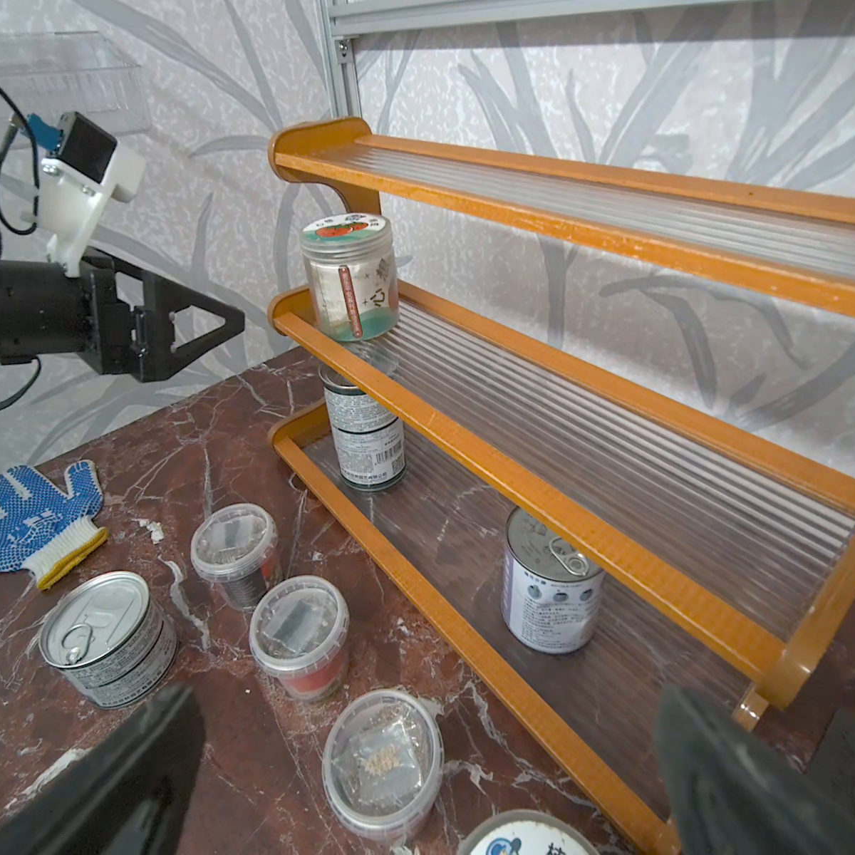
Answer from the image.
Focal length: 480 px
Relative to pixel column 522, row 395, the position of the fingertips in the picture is lower.
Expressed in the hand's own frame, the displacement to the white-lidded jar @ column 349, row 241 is 6.9 centimeters left, 3.9 centimeters up and 37.0 centimeters forward.
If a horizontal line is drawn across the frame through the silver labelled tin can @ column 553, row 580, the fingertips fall below it.
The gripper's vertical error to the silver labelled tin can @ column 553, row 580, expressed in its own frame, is 13.6 centimeters down.
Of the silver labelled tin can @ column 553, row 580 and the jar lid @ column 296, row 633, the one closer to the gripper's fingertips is the silver labelled tin can.
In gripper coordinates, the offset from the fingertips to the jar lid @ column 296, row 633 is 9.5 centimeters left, 18.7 centimeters down and 18.4 centimeters forward.
